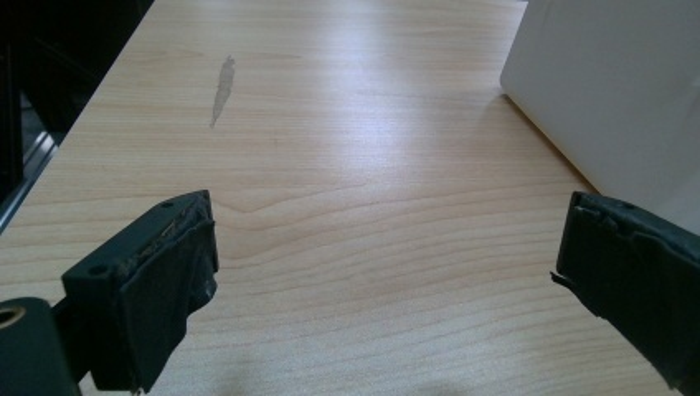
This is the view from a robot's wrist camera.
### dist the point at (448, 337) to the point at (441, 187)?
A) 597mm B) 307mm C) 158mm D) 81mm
D

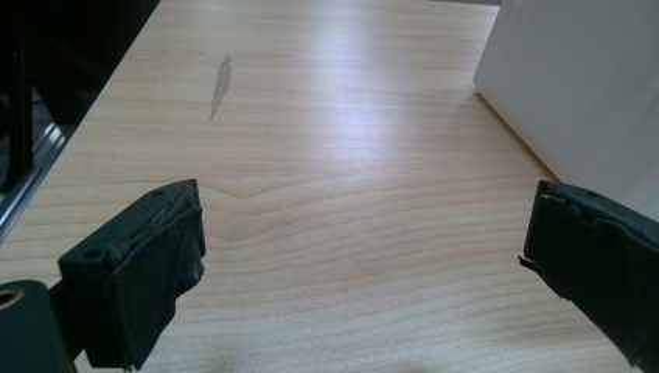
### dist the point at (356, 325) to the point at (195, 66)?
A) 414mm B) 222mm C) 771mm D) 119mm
B

